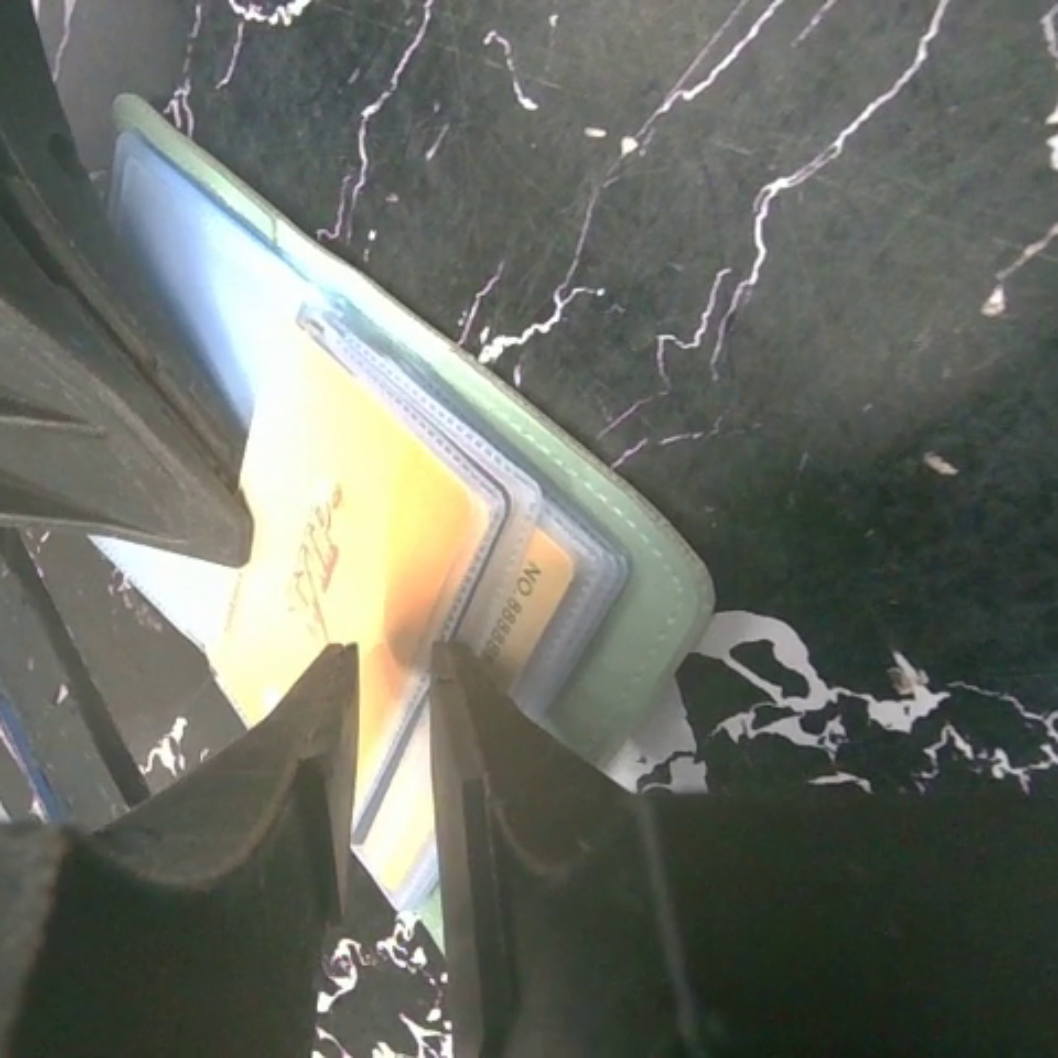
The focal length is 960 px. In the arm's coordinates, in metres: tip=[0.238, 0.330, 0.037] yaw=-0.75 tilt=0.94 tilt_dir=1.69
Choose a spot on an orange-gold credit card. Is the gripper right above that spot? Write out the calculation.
Orange-gold credit card: pixel (375, 523)
Where the gripper would land: (419, 626)
Error right in the picture ≈ -0.011 m
Error up in the picture ≈ 0.015 m
Picture right, in the arm's axes = (cos(yaw), sin(yaw)) = (cos(-0.75), sin(-0.75)) = (0.732, -0.682)
Picture up, in the arm's axes = (-sin(yaw), cos(yaw)) = (0.682, 0.732)
Move = error right × picture right + error up × picture up = -0.011 × (0.732, -0.682) + 0.015 × (0.682, 0.732) = (0.002, 0.018) m
New position = tip + move = (0.238, 0.330) + (0.002, 0.018) = (0.240, 0.348) m
Distance to move = √(0.002² + 0.018²) = 0.018 m
Lined up (within 0.02 m)? 0.018 < 0.02, so yes
